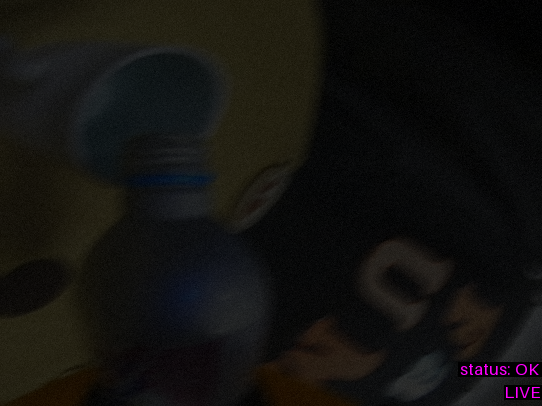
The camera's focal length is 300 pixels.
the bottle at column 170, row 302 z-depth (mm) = 72
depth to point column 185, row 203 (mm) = 87
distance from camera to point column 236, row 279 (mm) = 85
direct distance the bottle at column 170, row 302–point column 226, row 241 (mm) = 28
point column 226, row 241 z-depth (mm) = 91
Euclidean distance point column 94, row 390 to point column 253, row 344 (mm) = 72
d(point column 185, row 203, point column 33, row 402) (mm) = 104
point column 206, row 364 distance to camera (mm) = 76
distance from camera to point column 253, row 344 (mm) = 90
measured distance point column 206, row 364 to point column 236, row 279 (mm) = 32
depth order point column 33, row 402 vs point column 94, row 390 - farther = point column 94, row 390
